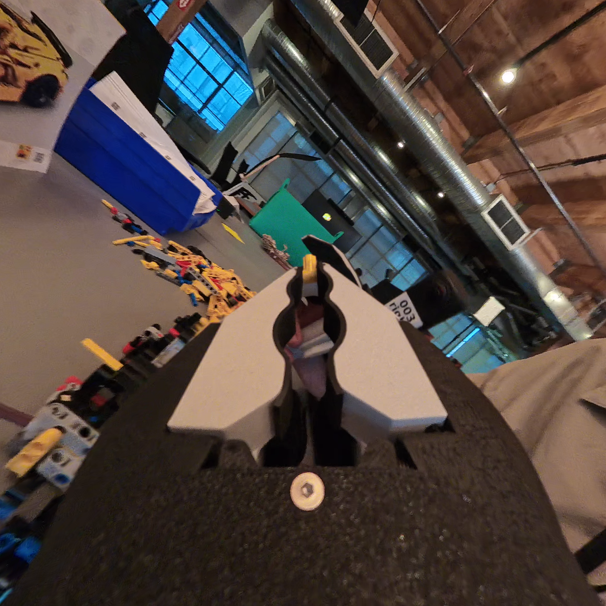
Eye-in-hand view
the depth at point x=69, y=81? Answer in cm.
Approx. 30.9 cm
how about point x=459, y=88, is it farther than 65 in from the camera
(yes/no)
Yes
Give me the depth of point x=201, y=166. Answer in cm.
Approx. 153.9 cm
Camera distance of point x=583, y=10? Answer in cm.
Approx. 193.9 cm
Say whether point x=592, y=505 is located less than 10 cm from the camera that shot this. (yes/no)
No
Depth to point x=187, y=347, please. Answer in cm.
Approx. 8.7 cm
